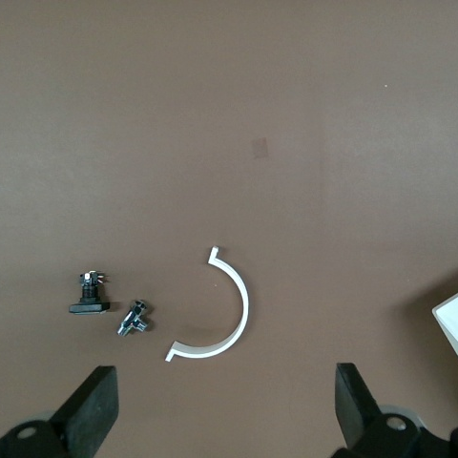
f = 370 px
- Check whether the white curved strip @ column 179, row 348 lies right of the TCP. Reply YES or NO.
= NO
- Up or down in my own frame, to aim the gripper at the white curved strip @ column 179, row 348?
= down
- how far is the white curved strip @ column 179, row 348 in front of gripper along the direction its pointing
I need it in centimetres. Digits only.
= 40.5
